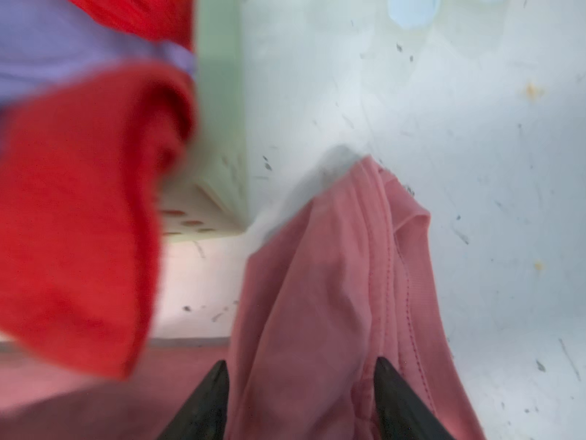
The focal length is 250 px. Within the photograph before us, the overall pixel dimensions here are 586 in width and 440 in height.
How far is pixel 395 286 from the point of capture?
117 mm

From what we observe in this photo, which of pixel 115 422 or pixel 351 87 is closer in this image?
pixel 115 422

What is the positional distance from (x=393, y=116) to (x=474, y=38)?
8.2 centimetres

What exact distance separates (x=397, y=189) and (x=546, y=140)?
0.104m

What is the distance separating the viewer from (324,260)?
0.102m

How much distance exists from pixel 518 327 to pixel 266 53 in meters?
0.210

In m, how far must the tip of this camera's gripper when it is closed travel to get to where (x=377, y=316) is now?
0.039

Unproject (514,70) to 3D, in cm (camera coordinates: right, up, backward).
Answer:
(14.4, 9.1, -16.1)

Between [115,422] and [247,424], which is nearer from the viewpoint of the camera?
[247,424]

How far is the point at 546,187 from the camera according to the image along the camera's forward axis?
0.141 metres

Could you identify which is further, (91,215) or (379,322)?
(379,322)

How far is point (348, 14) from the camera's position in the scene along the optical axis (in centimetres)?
17.6

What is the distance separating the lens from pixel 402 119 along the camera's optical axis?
15.4 cm

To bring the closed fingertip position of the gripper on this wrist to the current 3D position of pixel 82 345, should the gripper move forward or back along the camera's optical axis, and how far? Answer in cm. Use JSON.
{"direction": "back", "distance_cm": 3.3}

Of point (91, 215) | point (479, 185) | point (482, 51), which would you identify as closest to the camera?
point (91, 215)

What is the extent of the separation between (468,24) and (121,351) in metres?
0.251

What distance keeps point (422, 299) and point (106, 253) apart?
0.415 ft

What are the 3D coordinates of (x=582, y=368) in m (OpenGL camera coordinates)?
(0.143, -0.068, -0.118)

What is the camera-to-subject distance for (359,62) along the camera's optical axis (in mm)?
166

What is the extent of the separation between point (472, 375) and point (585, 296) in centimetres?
7.4

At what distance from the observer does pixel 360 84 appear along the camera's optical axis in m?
0.161

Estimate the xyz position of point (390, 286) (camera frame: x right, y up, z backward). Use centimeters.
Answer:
(4.3, -2.7, -10.7)

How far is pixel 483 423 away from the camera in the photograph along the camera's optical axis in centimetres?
11.3

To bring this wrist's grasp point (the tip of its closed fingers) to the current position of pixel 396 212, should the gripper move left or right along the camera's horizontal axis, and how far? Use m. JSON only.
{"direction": "right", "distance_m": 0.053}

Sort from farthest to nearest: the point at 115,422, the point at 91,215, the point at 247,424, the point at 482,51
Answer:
1. the point at 482,51
2. the point at 115,422
3. the point at 247,424
4. the point at 91,215

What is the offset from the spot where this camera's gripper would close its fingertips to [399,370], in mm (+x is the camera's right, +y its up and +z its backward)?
(48, -11, -16)

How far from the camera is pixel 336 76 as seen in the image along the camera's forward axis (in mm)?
163
